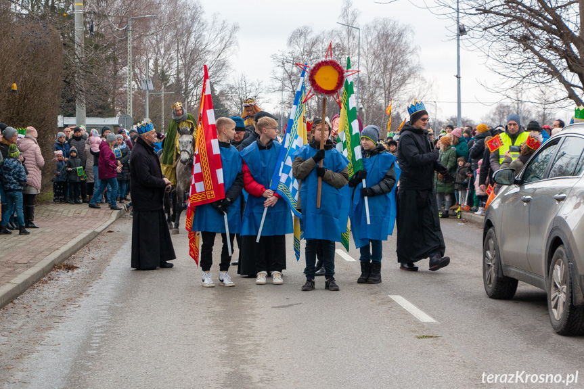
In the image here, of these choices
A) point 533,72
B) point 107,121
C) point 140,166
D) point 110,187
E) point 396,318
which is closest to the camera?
point 396,318

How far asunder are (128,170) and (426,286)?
14.3 metres

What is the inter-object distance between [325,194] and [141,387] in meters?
4.26

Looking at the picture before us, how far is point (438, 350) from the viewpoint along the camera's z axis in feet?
20.0

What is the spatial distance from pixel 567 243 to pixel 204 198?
4406mm

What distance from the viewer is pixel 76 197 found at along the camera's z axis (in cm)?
2173

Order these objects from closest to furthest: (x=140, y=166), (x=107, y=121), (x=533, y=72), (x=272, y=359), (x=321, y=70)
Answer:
1. (x=272, y=359)
2. (x=321, y=70)
3. (x=140, y=166)
4. (x=533, y=72)
5. (x=107, y=121)

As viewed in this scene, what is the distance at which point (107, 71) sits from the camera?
114 feet

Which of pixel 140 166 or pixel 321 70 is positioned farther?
pixel 140 166

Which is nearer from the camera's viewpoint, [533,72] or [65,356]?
[65,356]

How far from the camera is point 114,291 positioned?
9227 millimetres

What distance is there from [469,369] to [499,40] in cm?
1259

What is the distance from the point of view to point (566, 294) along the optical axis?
20.7 feet

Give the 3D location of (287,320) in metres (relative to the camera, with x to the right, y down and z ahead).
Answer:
(-0.04, 1.19, 7.39)

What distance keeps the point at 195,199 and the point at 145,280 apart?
153cm

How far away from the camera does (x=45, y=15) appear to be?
24.1 m

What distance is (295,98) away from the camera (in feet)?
31.6

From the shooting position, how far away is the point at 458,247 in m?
14.1

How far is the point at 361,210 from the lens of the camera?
32.0 ft

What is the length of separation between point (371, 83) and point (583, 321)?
65873mm

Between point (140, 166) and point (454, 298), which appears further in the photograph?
point (140, 166)

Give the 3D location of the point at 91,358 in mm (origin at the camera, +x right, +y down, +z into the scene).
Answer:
(-1531, 1257, 5961)

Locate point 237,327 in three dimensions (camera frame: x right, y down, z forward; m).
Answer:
(-0.49, 1.21, 7.10)
